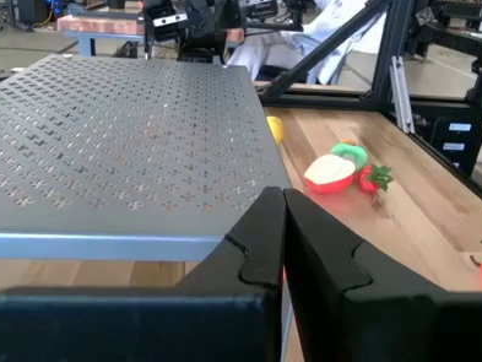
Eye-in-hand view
Looking at this photo's reflection in a mirror, which side of the picture is the perforated rack at column 106, row 160 on, right or left?
A. right
B. left

A. right

Is the claim 'the perforated rack at column 106, row 160 is not on the right side of the photo' correct?
A. yes
B. no

A. yes

